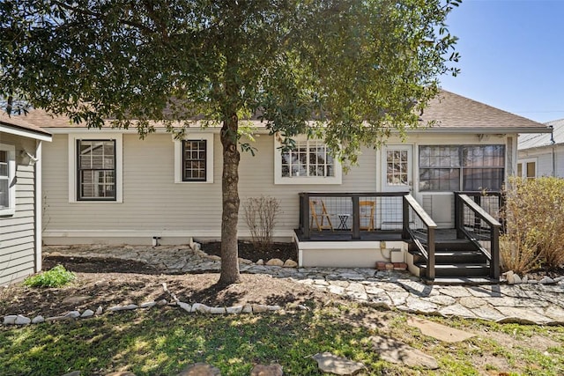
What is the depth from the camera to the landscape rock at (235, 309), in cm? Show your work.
Edges: (225, 309), (243, 307)
Physical span across the view ≈ 23.9 cm
Span in pixels = √((243 - 225)² + (309 - 307)²) = 18 px
Focal length ≈ 310 px
Distance from the camera = focal length · physical span / span in pixels = 310 · 23.9 / 18 = 411.6 cm
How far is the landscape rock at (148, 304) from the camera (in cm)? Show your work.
Edges: (139, 305), (155, 303)
Physical span across the view ≈ 22.4 cm
Span in pixels = √((155 - 139)² + (305 - 303)²) = 16 px
Distance from the camera = focal length · physical span / span in pixels = 310 · 22.4 / 16 = 434.0 cm
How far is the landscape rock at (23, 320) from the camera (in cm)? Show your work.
Edges: (15, 320), (31, 320)
Physical span across the view ≈ 19.9 cm
Span in pixels = 31 - 15 = 16 px
Distance from the camera = focal length · physical span / span in pixels = 310 · 19.9 / 16 = 385.6 cm
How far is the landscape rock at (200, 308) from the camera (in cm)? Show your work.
Edges: (192, 306), (209, 310)
Physical span across the view ≈ 23.0 cm
Span in pixels = √((209 - 192)² + (310 - 306)²) = 17 px
Distance from the camera = focal length · physical span / span in pixels = 310 · 23.0 / 17 = 419.4 cm
